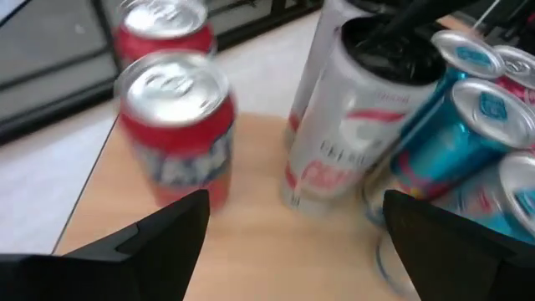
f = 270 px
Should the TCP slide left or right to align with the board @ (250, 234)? left
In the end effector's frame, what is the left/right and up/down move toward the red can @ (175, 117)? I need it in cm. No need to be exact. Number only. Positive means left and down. 6, -3
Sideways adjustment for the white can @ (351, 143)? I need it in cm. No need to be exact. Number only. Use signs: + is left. -4
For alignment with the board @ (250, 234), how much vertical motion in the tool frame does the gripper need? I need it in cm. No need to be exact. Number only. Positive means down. 8
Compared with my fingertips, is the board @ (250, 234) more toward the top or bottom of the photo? bottom
